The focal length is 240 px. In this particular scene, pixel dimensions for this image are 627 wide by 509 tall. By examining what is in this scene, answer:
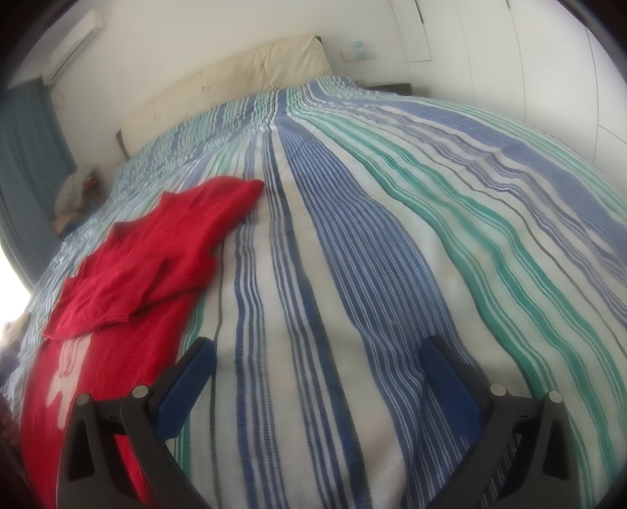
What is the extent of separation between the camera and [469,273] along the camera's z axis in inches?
4.01

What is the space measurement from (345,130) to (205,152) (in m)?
0.74

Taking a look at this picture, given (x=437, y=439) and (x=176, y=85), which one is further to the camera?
(x=176, y=85)

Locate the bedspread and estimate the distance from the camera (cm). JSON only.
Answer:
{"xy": [392, 235], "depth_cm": 13.6}

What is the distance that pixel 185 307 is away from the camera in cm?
13.2

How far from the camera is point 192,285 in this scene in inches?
5.46

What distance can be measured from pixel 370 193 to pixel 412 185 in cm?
3.4

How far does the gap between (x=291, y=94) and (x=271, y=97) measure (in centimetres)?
11.5

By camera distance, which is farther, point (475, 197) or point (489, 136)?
point (489, 136)

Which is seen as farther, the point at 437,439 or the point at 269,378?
the point at 269,378

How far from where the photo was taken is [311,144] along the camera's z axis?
294 millimetres

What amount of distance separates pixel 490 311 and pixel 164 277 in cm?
20.0

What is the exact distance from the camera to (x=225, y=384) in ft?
0.31

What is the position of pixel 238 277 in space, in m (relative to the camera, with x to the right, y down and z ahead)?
(-0.048, 0.005, 0.146)

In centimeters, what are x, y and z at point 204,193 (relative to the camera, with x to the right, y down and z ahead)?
(-12.8, -8.8, 24.9)

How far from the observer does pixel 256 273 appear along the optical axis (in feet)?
0.47

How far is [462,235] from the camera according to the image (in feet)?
0.39

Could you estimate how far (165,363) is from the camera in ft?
0.35
